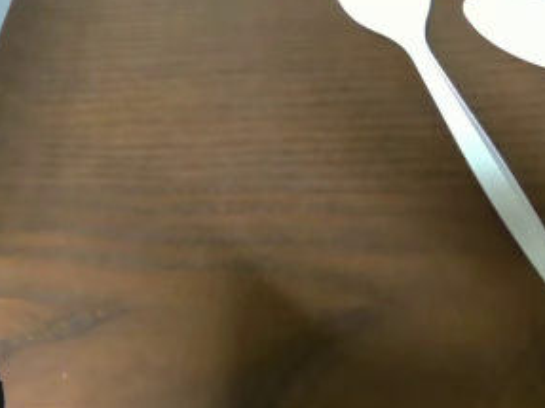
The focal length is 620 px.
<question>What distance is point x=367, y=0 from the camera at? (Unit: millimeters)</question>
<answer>about 249 millimeters</answer>
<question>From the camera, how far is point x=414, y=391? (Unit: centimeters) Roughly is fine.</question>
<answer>about 18 centimeters</answer>
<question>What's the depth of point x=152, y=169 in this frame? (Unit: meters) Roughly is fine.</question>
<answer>about 0.22 meters</answer>
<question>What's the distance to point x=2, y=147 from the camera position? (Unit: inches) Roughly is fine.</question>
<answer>about 9 inches</answer>
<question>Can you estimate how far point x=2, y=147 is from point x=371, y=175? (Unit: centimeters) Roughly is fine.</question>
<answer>about 14 centimeters</answer>
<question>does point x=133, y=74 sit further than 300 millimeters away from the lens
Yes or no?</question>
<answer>no</answer>
